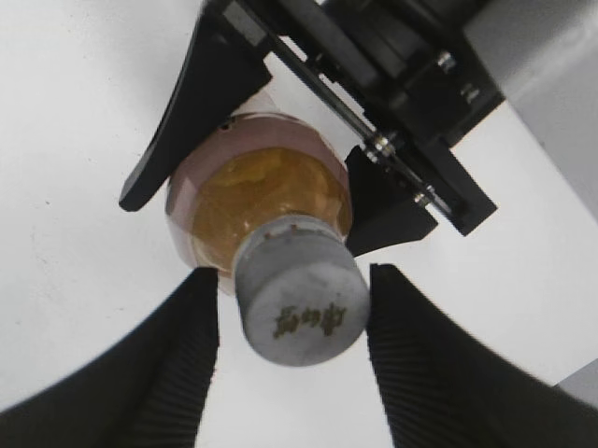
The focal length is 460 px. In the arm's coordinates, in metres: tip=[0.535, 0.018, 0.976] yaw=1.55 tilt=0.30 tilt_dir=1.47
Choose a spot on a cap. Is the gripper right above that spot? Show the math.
Cap: pixel (296, 303)
Going straight down, the gripper lands at: (297, 303)
Gap right in the image ≈ -0.005 m
Gap up in the image ≈ 0.013 m
Image right, in the arm's axes = (cos(yaw), sin(yaw)) = (cos(1.55), sin(1.55)) = (0.021, 1.000)
Image up, in the arm's axes = (-sin(yaw), cos(yaw)) = (-1.000, 0.021)
Move = gap right × image right + gap up × image up = -0.005 × (0.021, 1.000) + 0.013 × (-1.000, 0.021) = (-0.013, -0.005) m
Target = tip + move = (0.535, 0.018) + (-0.013, -0.005) = (0.522, 0.013) m
Length of the move = √((-0.013)² + (-0.005)²) = 0.014 m
Lined up (within 0.02 m)? 0.014 < 0.02, so yes
